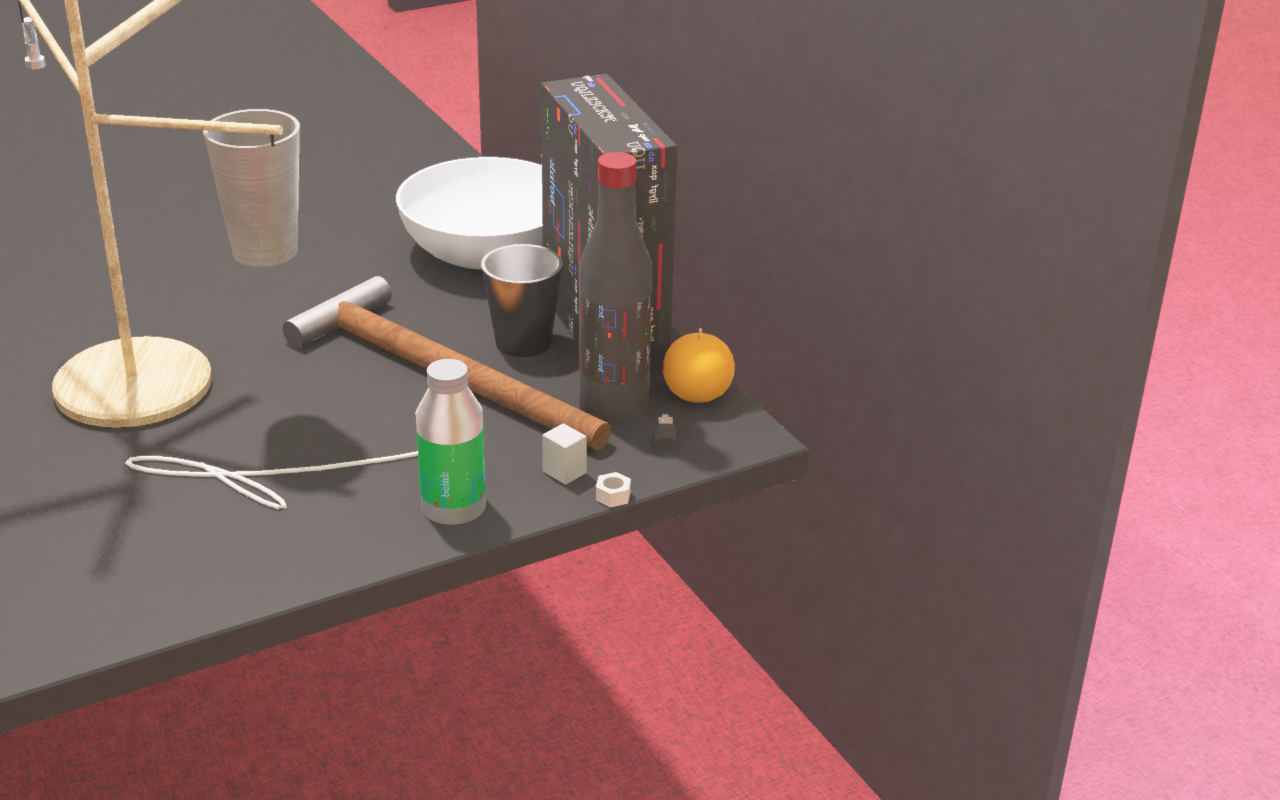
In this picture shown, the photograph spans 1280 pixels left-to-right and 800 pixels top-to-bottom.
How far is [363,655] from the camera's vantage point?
8.012ft

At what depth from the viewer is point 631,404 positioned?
4.836 ft

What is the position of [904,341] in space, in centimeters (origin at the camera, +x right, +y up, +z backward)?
(29.1, 6.4, -192.2)

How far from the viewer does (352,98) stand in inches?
80.75

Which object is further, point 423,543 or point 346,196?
point 346,196

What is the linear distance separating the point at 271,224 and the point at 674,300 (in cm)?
106.5

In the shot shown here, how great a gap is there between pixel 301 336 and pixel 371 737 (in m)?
0.900

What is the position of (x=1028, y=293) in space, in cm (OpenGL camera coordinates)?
(38.0, 10.4, -171.1)

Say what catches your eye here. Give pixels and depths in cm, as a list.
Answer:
- cup (258, 186): 135.5 cm

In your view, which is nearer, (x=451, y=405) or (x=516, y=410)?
(x=451, y=405)

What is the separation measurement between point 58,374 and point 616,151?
519 millimetres

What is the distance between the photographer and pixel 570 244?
5.103 ft

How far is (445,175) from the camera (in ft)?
5.801

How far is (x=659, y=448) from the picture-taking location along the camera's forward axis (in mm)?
1447

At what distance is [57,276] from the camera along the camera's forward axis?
1.678 meters

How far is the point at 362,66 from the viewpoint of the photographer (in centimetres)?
213.4

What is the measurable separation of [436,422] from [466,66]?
120.87 inches

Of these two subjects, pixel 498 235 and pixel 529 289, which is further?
pixel 498 235
